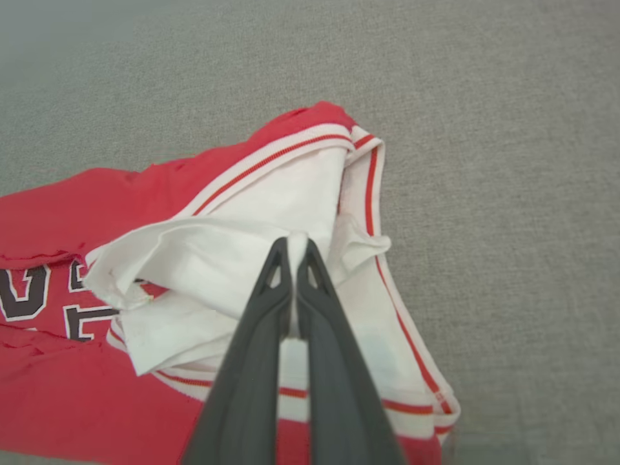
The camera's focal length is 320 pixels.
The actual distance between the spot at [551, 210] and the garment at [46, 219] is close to 29.3 centimeters.
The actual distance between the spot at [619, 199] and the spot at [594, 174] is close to 1.7 centimeters.
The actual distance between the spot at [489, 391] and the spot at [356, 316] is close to 6.7 centimeters.
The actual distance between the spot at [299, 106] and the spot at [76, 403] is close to 21.6 centimeters.
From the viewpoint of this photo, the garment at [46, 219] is 19.5 centimeters away.
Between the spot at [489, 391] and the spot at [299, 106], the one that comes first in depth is the spot at [489, 391].
